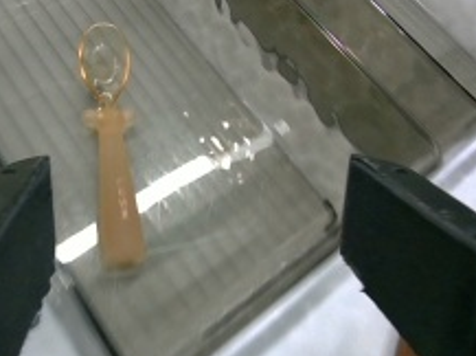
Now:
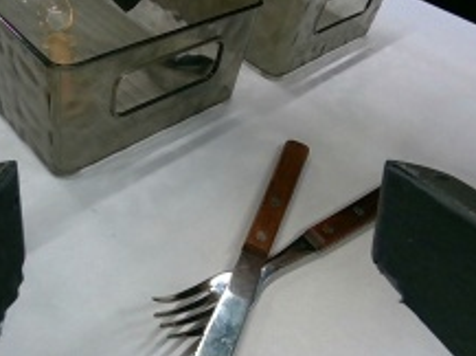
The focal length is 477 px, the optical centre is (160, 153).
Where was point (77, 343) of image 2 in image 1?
out of view
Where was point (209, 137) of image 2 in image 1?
[310, 306]
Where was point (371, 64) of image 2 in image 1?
out of view
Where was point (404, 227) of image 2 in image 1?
on the gripper
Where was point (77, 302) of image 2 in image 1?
out of view
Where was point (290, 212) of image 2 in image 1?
out of view
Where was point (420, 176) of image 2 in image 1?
on the gripper
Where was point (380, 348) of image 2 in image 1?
out of view
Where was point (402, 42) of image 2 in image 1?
out of view
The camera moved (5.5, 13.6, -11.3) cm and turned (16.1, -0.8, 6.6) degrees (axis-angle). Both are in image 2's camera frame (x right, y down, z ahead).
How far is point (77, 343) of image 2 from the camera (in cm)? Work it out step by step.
Same point in image 1: out of view, so can't triangulate
Estimated depth ≈ 20.4 cm
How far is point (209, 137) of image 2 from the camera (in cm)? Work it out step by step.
Same point in image 1: (310, 306)
Lens distortion: small
With the camera's turn undone = (310, 306) rotated by (-16.1, 0.8, -6.6) degrees = (367, 451)
Shift in y = 451 - 137 = 314 px
Pixels from centre = 451 - 153 = 298 px
Depth = (focal length * move down - pixels from centre * move ahead) / shift = (477 * 13.6 - 298 * (-11.3)) / 314 = (6487.2 - (-3367.4)) / 314 = 9854.6 / 314 = 31.4 cm
